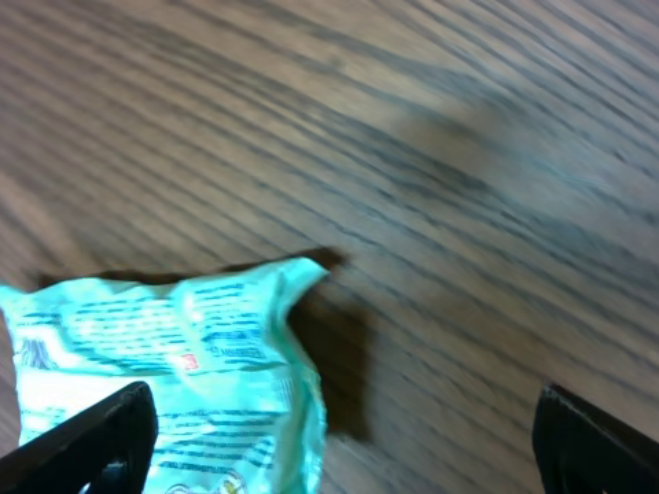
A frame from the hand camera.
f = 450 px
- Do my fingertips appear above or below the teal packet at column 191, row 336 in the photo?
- Below.
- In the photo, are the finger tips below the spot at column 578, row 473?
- No.
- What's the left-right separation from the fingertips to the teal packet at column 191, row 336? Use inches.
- Left 1.7in.
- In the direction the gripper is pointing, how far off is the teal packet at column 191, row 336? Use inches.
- 1.4in.
